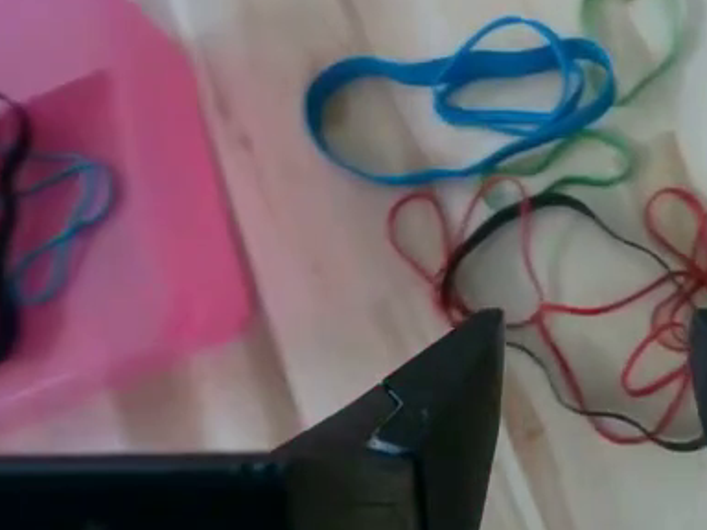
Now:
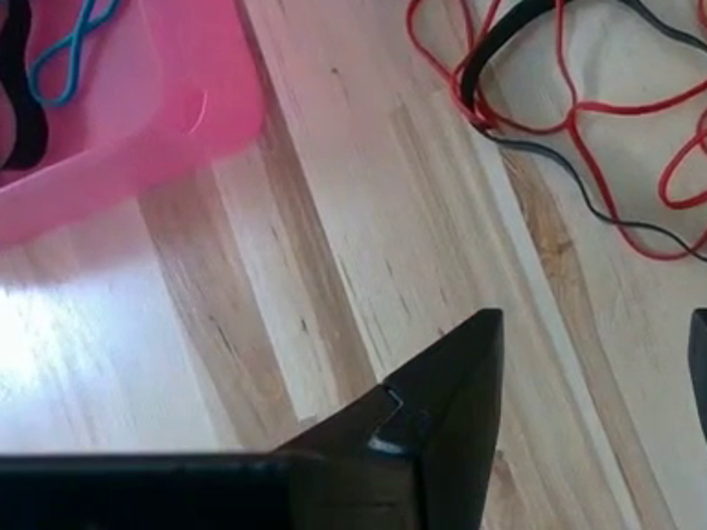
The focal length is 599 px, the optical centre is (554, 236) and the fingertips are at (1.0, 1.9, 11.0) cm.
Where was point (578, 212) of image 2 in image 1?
[547, 401]
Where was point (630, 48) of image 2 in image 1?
[588, 252]
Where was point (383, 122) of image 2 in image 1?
[363, 315]
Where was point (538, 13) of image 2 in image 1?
[505, 220]
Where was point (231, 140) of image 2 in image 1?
[216, 337]
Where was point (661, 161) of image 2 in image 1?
[622, 353]
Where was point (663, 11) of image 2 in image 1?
[615, 222]
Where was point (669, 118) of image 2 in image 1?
[625, 314]
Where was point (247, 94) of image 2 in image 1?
[233, 292]
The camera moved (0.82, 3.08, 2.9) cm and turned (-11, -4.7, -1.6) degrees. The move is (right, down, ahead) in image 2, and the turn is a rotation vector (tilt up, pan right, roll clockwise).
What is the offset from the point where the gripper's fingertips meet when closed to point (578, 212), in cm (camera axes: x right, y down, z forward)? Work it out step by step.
In image 1: (547, 401)
Lens distortion: small
With the camera's turn undone = (547, 401) rotated by (11, 4.7, 1.6) degrees = (593, 283)
Parallax in y = 283 − 212 = 71 px
Pixels from centre = 283 − 236 = 47 px
Depth = (focal length × move down − pixels from centre × move ahead) ÷ parallax = (599 × 3.08 − 47 × 2.9) ÷ 71 = (1844.92 − 136.3) ÷ 71 = 1708.62 ÷ 71 = 24.1 cm
Right of the camera = (x − centre x) × depth ÷ focal length = (578 − 554) × 24.1 ÷ 599 = 1.0 cm
Down from the camera = (y − centre y) × depth ÷ focal length = (212 − 236) × 24.1 ÷ 599 = -1.0 cm
Offset = (right, down, depth) − fingertips = (1.0, -1.0, 24.1) − (1.0, 1.9, 11.0) = (0.0, -2.9, 13.1) cm
Between the fingers? no
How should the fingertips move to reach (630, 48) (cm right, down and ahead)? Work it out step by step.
In image 1: (588, 252)
Lens distortion: small
With the camera's turn undone = (588, 252) rotated by (11, 4.7, 1.6) degrees = (640, 137)
Parallax in y = 137 − 48 = 89 px
Pixels from centre = 137 − 236 = -99 px
Depth = (focal length × move down − pixels from centre × move ahead) ÷ parallax = (599 × 3.08 − (-99) × 2.9) ÷ 89 = (1844.92 − (-287.1)) ÷ 89 = 2132.02 ÷ 89 = 24.0 cm
Right of the camera = (x − centre x) × depth ÷ focal length = (630 − 554) × 24.0 ÷ 599 = 3.0 cm
Down from the camera = (y − centre y) × depth ÷ focal length = (48 − 236) × 24.0 ÷ 599 = -7.5 cm
Offset = (right, down, depth) − fingertips = (3.0, -7.5, 24.0) − (1.0, 1.9, 11.0) = (2.0, -9.4, 13.0) cm
Between the fingers? no
